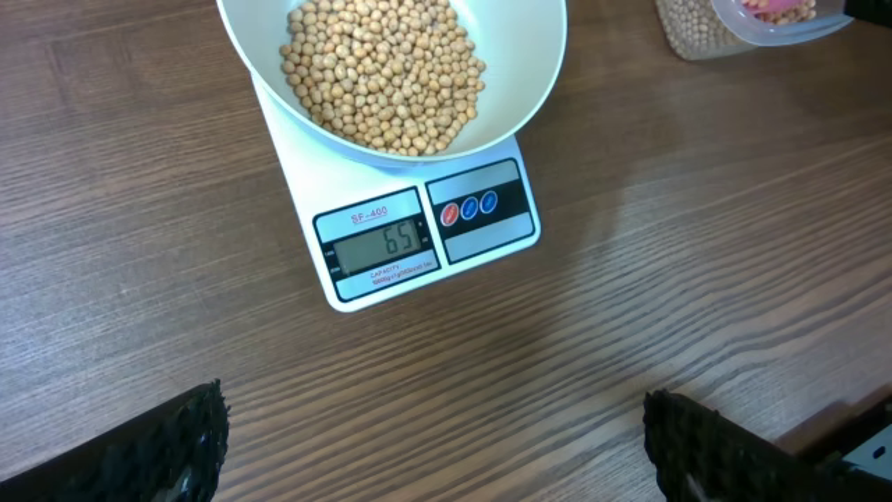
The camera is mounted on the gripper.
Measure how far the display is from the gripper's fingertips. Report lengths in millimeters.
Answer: 195 mm
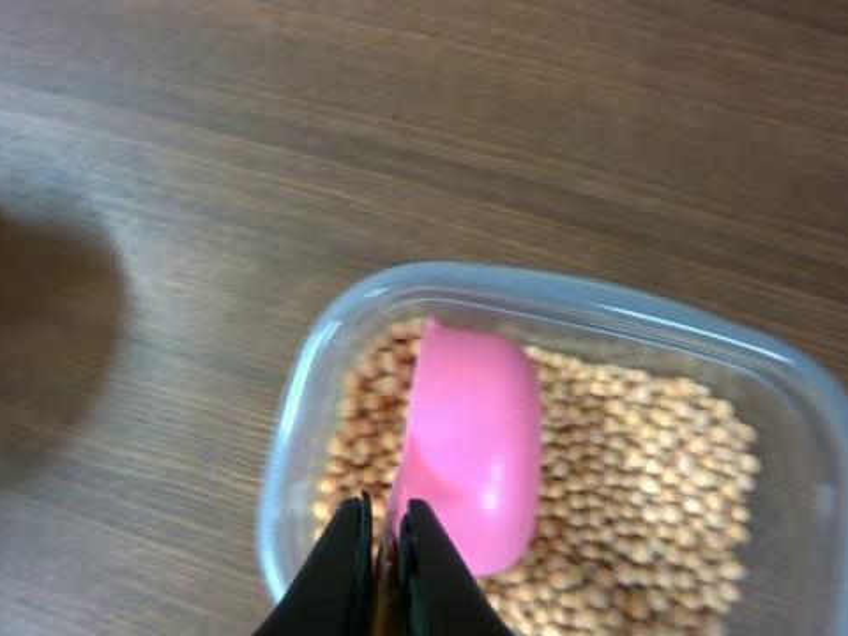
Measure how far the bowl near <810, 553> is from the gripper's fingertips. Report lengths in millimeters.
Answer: 137 mm
